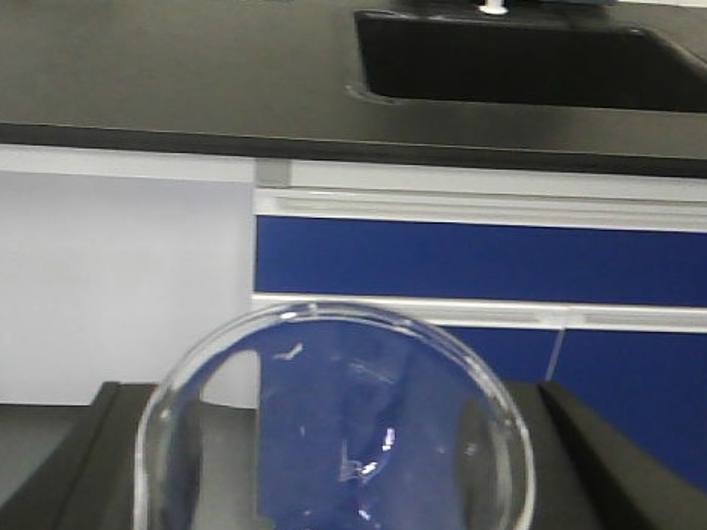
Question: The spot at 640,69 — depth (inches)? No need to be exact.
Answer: The depth is 50 in.

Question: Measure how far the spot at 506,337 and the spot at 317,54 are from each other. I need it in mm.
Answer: I'd say 458 mm.

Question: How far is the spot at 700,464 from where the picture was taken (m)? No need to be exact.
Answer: Around 1.12 m.

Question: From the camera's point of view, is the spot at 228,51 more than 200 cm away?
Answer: No.

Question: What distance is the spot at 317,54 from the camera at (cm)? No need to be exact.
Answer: Roughly 102 cm.

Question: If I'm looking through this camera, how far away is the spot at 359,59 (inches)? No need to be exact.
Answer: About 40 in.

